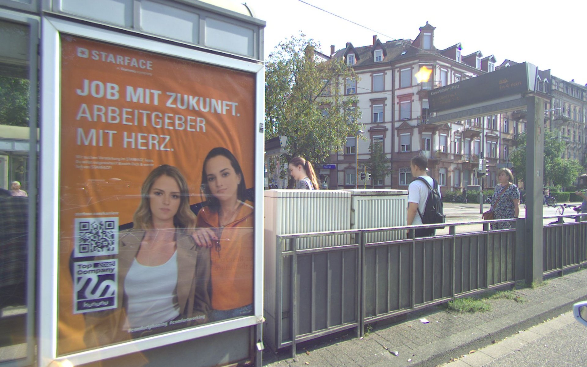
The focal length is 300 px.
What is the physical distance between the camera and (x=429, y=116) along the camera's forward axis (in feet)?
18.8

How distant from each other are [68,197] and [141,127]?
545mm

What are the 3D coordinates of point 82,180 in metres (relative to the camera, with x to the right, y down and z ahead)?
(-1.21, -0.03, 1.71)

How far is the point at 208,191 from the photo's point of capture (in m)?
2.04

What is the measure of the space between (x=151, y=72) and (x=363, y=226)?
2.17 metres

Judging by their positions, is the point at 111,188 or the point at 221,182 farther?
the point at 221,182

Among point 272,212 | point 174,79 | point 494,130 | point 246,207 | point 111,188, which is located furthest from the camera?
point 494,130

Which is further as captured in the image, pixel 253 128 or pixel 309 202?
pixel 309 202

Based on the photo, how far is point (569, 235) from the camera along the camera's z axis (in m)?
5.18

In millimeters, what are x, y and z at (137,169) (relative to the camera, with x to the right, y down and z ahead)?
(-975, -95, 1855)

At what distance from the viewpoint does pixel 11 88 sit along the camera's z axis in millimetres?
1532

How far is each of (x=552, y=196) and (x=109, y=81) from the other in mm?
49780

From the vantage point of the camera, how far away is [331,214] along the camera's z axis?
9.03 feet

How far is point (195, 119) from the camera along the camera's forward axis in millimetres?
2026

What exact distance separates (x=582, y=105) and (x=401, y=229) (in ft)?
243

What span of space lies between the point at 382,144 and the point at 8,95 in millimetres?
36687

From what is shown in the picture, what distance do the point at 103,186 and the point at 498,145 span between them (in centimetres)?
4918

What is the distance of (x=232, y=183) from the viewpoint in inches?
85.3

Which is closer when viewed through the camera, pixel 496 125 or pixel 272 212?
pixel 272 212

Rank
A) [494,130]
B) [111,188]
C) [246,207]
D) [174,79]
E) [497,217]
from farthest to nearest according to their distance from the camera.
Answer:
[494,130]
[497,217]
[246,207]
[174,79]
[111,188]

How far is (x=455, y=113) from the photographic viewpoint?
540 centimetres

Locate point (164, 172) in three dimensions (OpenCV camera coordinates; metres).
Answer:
(-0.85, -0.08, 1.94)

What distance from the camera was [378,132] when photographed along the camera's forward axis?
36.2 meters
